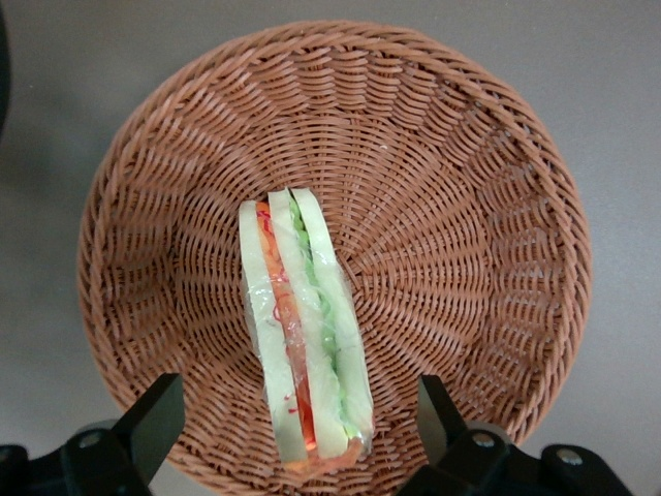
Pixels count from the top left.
The sandwich at pixel (300, 310) within 2 cm of the fingers' ends? Return a boolean.

False

Tell me which way, left or right, the TCP should go for the round brown wicker basket at pixel (444, 207).

right

How far forward, along the gripper's axis, is the round brown wicker basket at pixel (444, 207) from the tips of the jaws? Report lengths in centimetres. Digits only.

11

